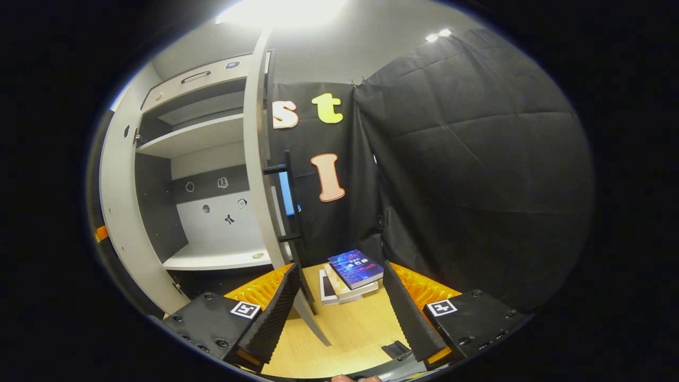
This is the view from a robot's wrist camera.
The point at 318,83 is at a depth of 0.941 m.
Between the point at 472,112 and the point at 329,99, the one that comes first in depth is the point at 472,112.
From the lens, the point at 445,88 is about 0.452 m away.
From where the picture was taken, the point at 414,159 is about 0.742 m away.
